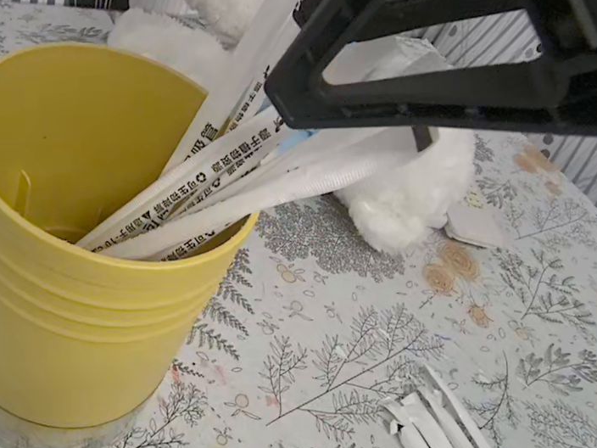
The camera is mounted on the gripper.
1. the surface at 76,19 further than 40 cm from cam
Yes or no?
yes
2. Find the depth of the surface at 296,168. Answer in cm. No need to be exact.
The depth is 20 cm.
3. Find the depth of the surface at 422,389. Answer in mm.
It's about 409 mm away.
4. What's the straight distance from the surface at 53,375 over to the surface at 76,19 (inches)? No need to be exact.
Around 16 in, point to point.
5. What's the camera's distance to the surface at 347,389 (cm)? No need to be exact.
Roughly 39 cm from the viewpoint.
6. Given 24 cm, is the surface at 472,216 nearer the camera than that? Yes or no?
no
